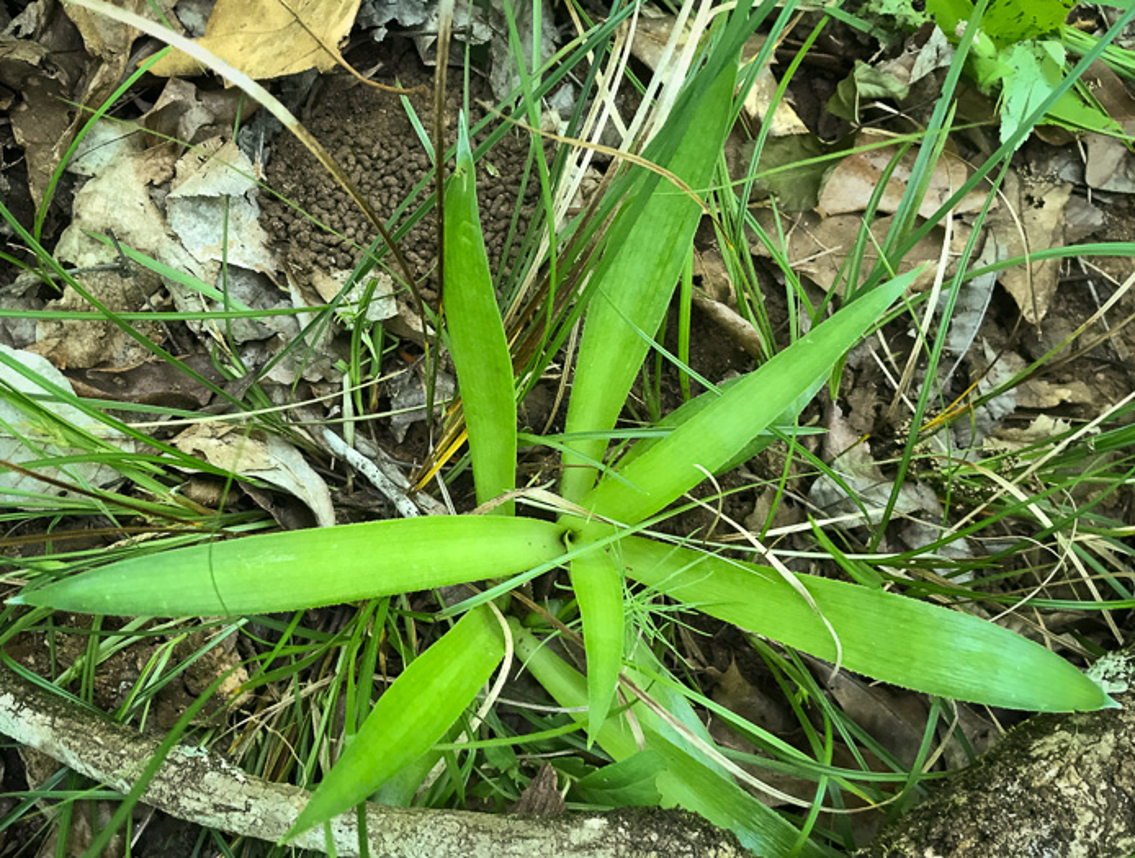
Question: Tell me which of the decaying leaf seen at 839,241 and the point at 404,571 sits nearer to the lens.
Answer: the point at 404,571

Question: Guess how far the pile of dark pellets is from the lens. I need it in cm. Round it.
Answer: 33 cm

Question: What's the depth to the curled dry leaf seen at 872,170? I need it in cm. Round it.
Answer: 36 cm

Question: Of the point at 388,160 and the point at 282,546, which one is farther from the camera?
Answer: the point at 388,160

